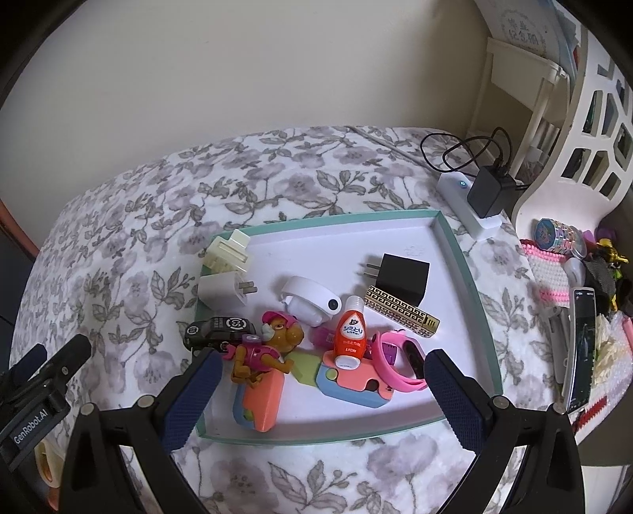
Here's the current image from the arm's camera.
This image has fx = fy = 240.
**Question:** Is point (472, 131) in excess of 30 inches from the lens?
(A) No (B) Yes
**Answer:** (A)

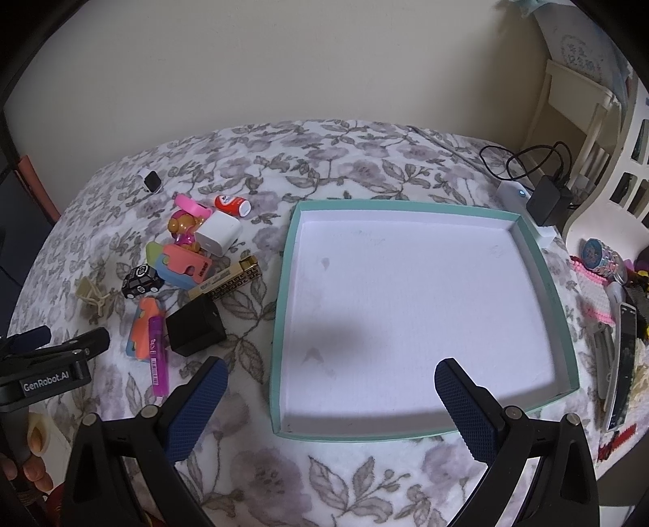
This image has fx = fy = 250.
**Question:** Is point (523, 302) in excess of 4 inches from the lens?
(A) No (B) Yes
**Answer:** (B)

